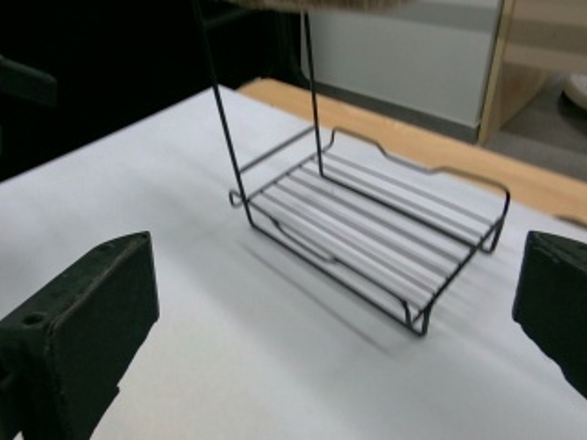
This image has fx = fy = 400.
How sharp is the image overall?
Somewhat soft and blurry
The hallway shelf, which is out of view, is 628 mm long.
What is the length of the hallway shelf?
628 mm
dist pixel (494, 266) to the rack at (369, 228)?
It comes to 4.4 in.
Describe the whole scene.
A black wire rack stands on a white surface, with two dark gripper fingers at the left and right edges of the view. Part of something tan and fuzzy-looking shows at the top, above the rack's upright wires. Behind are a strip of light wood, a pale panel and a dark area at the upper left.
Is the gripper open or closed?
Open
